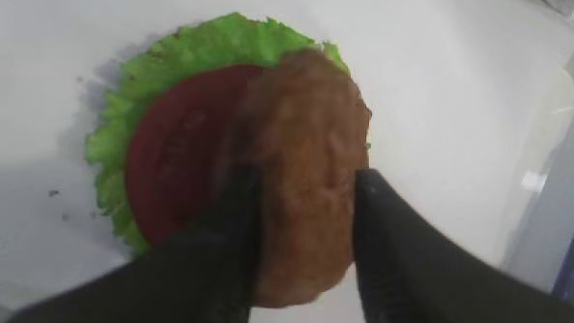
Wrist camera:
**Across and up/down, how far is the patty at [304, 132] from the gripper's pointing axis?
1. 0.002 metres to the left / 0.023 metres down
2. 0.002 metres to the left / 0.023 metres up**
2

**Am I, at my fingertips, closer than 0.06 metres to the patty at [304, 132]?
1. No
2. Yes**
2

